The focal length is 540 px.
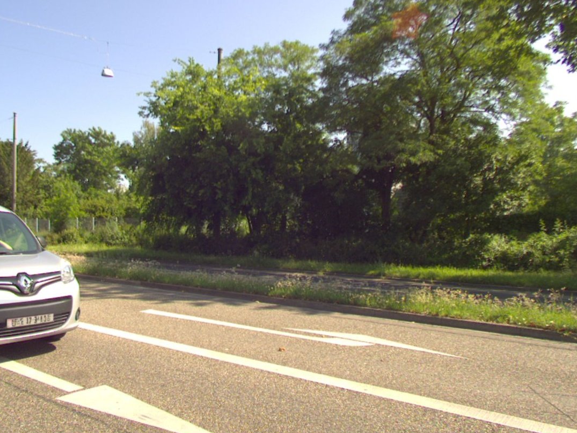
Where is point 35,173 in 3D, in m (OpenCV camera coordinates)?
(-24.44, -4.06, 48.80)

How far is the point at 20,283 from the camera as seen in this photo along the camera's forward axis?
514 centimetres

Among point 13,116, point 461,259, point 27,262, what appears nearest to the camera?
point 27,262

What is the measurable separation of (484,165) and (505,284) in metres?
5.55

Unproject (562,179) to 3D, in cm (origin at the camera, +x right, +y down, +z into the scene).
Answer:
(1127, -149, 2452)

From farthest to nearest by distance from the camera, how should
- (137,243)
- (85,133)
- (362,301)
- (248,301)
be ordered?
(85,133), (137,243), (248,301), (362,301)

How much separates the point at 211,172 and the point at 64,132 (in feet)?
148

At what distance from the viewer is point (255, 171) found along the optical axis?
73.1 ft

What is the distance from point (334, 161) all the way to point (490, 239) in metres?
7.59

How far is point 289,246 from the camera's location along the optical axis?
23.7m

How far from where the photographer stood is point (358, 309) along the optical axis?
874 cm

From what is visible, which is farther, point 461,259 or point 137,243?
point 137,243

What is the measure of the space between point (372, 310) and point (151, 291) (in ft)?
15.5

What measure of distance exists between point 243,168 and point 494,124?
11.1 m

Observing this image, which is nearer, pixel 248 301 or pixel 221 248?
pixel 248 301

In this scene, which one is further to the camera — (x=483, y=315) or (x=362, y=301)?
(x=362, y=301)

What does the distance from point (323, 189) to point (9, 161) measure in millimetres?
35475

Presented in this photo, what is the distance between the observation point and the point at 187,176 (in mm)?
22528

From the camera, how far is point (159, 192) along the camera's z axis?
24015mm

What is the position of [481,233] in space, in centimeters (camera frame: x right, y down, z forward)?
(793, 69, 2399)

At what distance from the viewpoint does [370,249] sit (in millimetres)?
21536

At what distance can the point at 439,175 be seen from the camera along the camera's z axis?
949 inches

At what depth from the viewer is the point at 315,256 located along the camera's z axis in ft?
74.4
